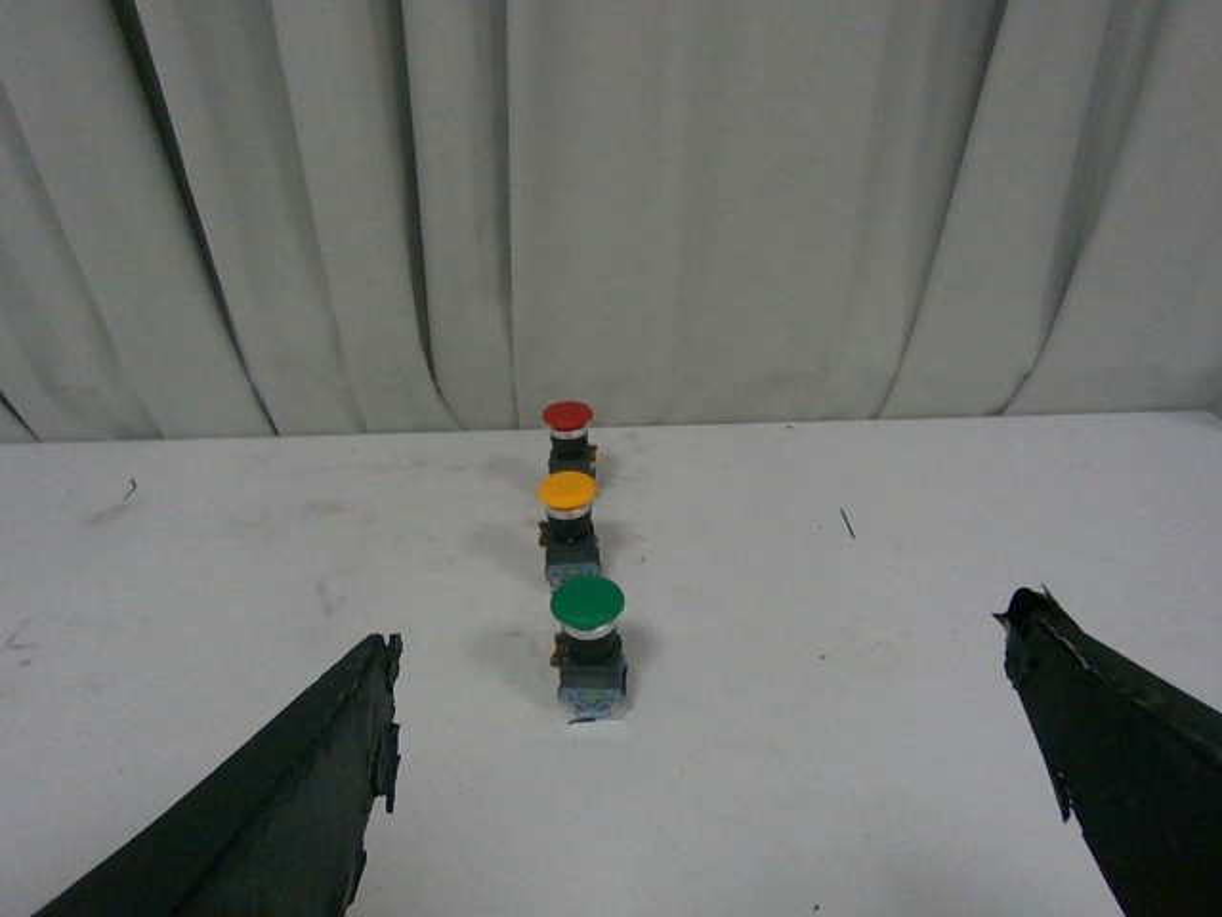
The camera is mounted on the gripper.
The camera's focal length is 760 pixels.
Please work out how wide the green button near x=587, y=602 is. Measure in centimetres.

A gripper closing on the green button near x=587, y=602 needs an opening of about 3.7 cm.

Need depth of the yellow cap from the camera. Measure in centimetres.

The distance between the camera and the yellow cap comes out to 47.4 cm.

How much distance separates the camera from the green button near x=587, y=602, in centimetres?

The green button near x=587, y=602 appears at a camera distance of 38.2 cm.

